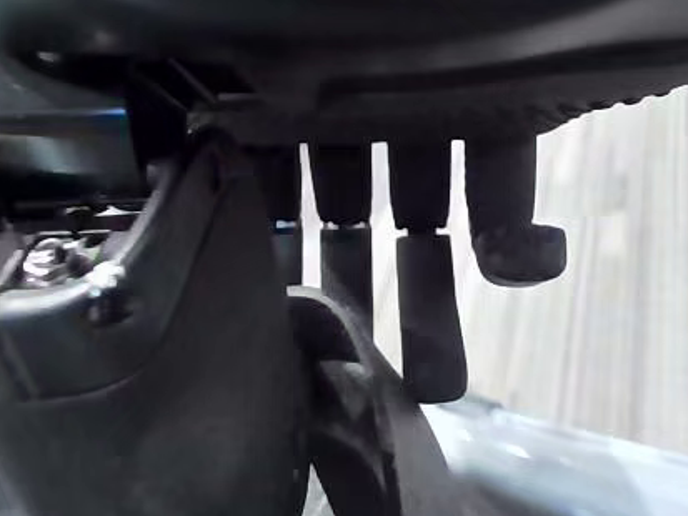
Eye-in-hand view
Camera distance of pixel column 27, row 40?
Around 51 millimeters.

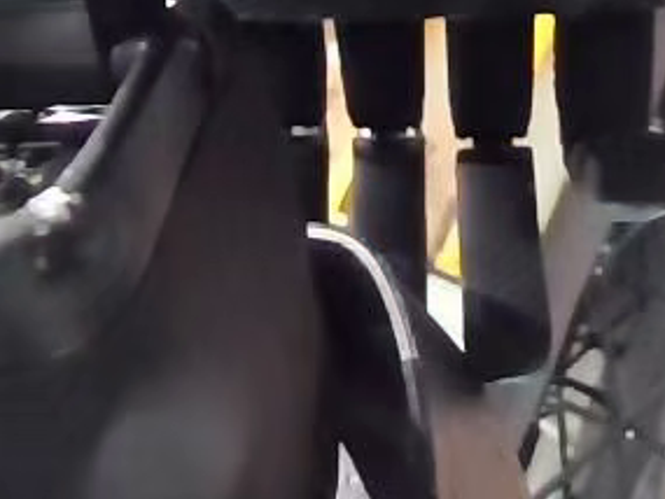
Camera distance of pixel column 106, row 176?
Around 53 millimeters.

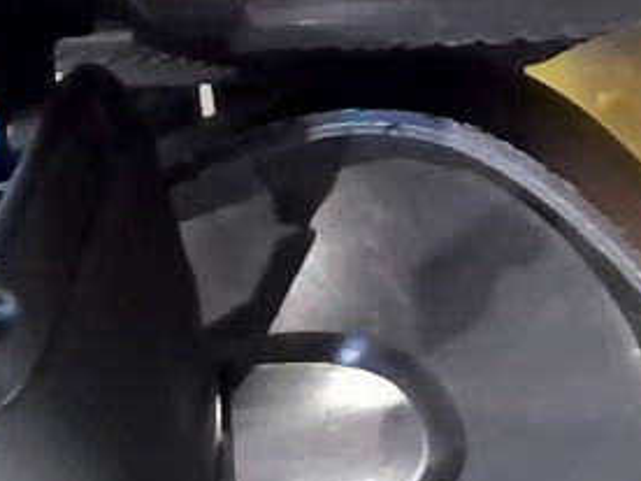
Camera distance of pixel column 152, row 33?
Around 68 millimeters.

